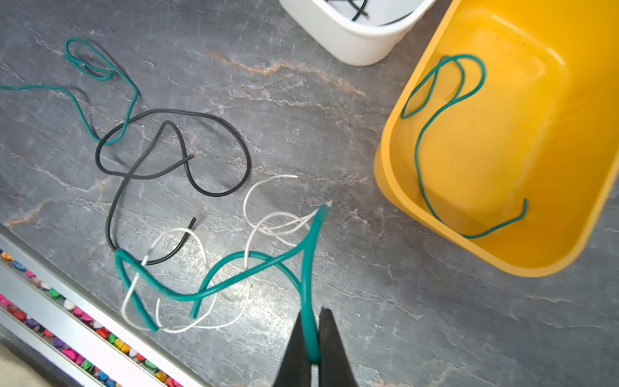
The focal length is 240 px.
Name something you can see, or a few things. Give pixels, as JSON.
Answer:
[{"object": "teal cable", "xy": [306, 277]}]

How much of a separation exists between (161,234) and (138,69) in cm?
16.1

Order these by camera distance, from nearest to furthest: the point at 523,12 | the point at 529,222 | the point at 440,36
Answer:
the point at 440,36, the point at 529,222, the point at 523,12

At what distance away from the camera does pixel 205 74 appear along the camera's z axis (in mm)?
244

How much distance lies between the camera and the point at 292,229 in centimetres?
23.2

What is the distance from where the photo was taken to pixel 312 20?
0.694 ft

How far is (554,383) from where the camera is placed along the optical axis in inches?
8.74

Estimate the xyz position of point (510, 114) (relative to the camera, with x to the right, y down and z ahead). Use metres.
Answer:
(0.207, -0.076, 0.238)

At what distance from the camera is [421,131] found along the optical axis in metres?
0.216

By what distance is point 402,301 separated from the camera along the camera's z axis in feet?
0.745

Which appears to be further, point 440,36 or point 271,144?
point 271,144

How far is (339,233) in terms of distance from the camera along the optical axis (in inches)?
9.11

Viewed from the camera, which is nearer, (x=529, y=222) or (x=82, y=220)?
(x=529, y=222)

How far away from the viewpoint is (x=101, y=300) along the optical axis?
0.743ft

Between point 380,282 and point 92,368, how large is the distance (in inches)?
11.04

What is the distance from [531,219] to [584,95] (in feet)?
0.417

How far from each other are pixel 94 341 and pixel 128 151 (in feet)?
0.559

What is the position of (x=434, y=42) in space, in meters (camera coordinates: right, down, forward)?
(0.095, -0.108, 0.176)
